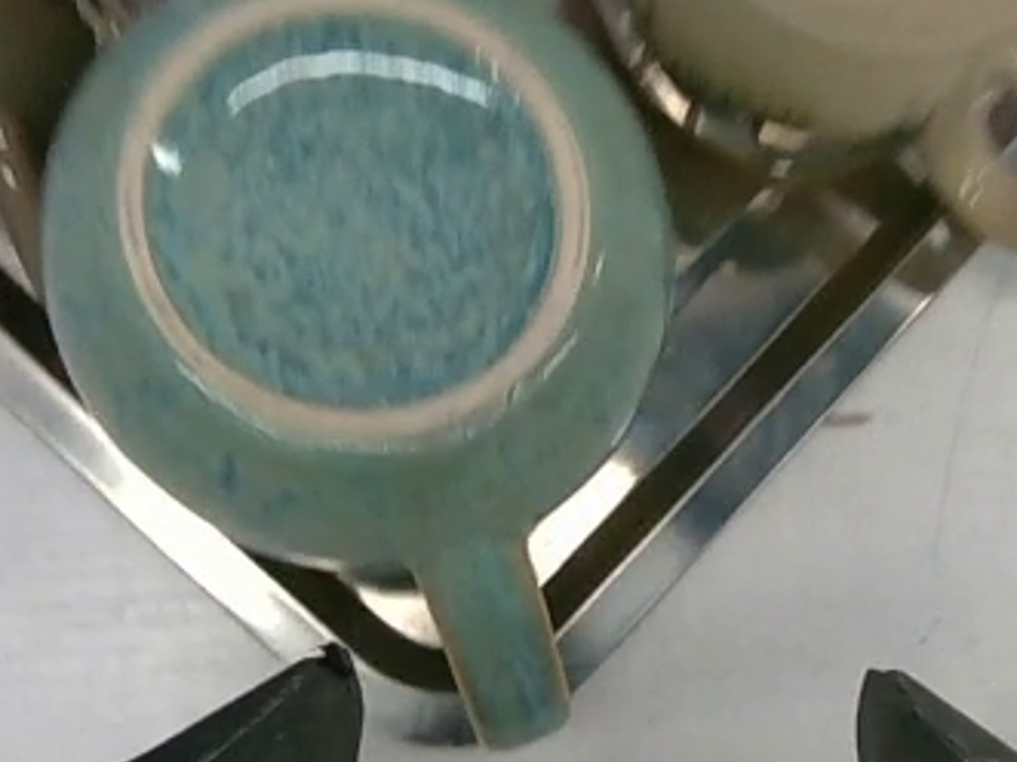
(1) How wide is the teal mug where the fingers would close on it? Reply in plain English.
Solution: From the image, the width of the teal mug is estimated at 0.098 m.
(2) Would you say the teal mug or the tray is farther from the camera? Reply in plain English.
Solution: Between the teal mug and the tray, the object deeper in the scene is the tray.
